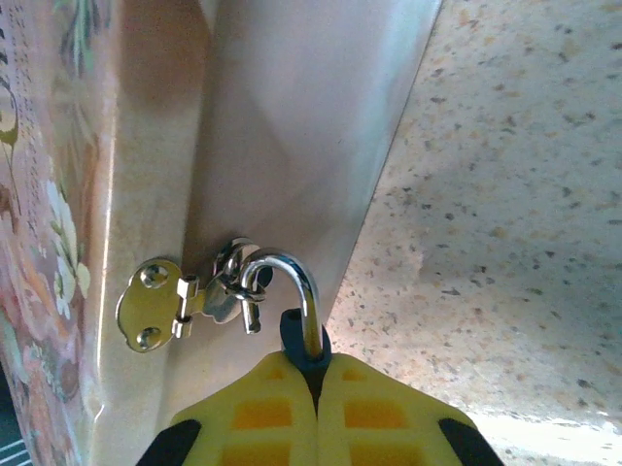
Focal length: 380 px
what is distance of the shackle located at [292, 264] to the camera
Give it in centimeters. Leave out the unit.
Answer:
7.8
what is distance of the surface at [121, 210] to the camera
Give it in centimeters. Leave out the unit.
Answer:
6.3
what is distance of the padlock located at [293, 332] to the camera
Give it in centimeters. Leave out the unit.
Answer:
9.0
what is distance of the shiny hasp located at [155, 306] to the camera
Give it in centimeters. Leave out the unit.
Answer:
7.4
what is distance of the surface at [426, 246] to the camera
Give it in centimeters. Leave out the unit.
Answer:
11.7
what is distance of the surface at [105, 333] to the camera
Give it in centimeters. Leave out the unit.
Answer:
7.2
